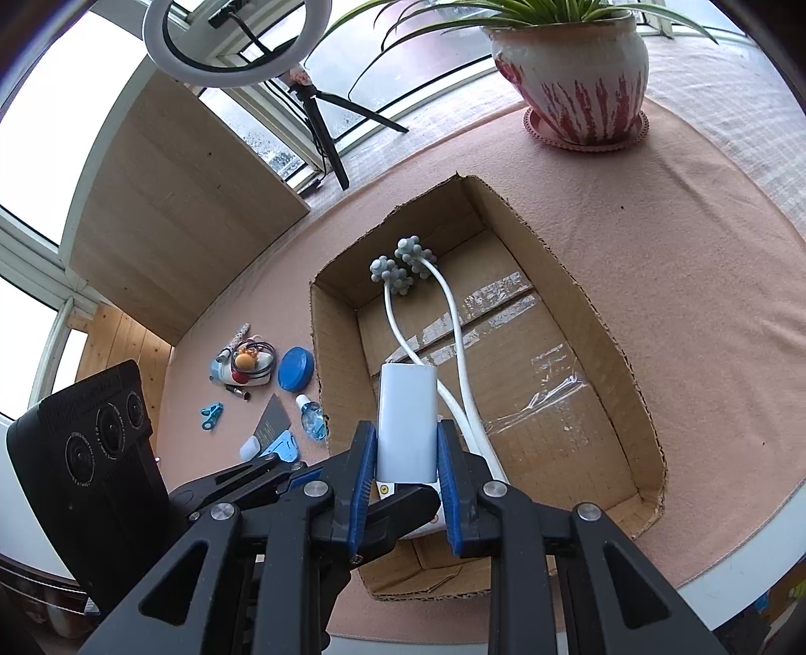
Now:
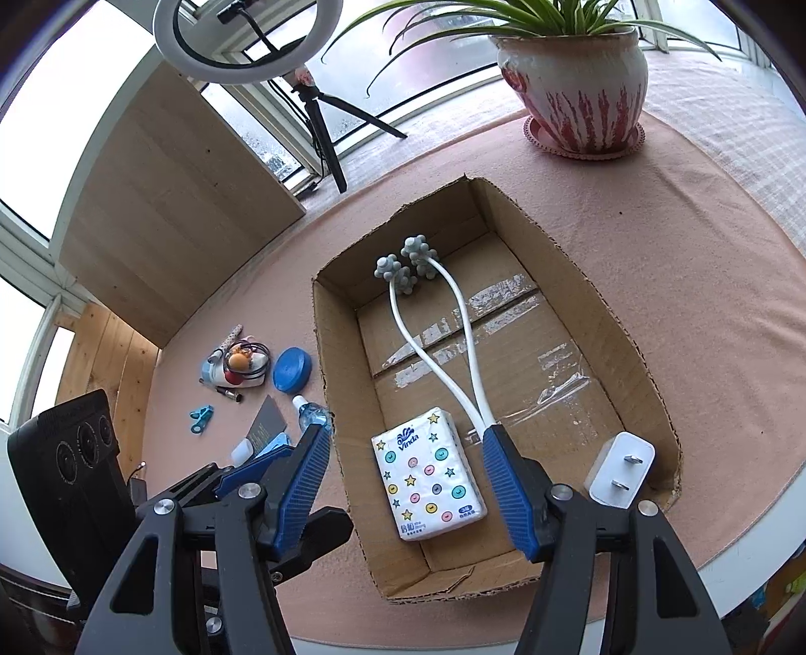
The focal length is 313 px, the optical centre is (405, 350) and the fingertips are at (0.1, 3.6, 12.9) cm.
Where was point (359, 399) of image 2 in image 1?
[355, 401]
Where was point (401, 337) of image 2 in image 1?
[395, 340]
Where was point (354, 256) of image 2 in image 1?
[349, 259]
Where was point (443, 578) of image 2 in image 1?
[431, 577]
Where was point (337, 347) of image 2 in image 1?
[334, 351]
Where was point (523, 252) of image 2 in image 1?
[517, 251]
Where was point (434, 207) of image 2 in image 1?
[428, 207]
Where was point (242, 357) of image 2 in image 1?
[248, 357]
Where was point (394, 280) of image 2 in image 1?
[389, 282]
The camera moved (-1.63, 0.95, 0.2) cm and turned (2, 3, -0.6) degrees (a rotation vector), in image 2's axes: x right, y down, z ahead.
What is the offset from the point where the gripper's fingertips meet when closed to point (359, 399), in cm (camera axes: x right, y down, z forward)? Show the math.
Same point in image 1: (355, 401)
Lens distortion: small
Corrected for the turn = (355, 401) rotated by (-2, -3, 0.6) degrees = (337, 412)
Parallax in x = 337 − 359 = -22 px
Pixels from centre = 337 − 405 = -68 px
Depth = (focal length × move right − pixels from centre × move ahead) / parallax = (313 × (-1.63) − (-68) × 0.2) / (-22) = (-510.19 − (-13.6)) / (-22) = -496.59 / (-22) = 22.6 cm
Right of the camera = (x − centre x) × depth / focal length = (359 − 405) × 22.6 / 313 = -3.3 cm
Down from the camera = (y − centre y) × depth / focal length = (399 − 350) × 22.6 / 313 = 3.5 cm
From the fingertips = (right, down, depth) − fingertips = (-3.3, 3.5, 22.6) − (0.1, 3.6, 12.9) = (-3.4, -0.1, 9.7) cm
Would the fingertips close on that exact spot? no
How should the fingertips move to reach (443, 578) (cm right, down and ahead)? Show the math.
Same point in image 1: (431, 577)
Lens distortion: too large to triangulate
Depth ≈ 14.5 cm
Right of the camera ≈ 2.2 cm
Down from the camera ≈ 13.2 cm
From the fingertips = (right, down, depth) − fingertips = (2.2, 13.2, 14.5) − (0.1, 3.6, 12.9) = (2.1, 9.6, 1.6) cm
Would the fingertips close on that exact spot? no
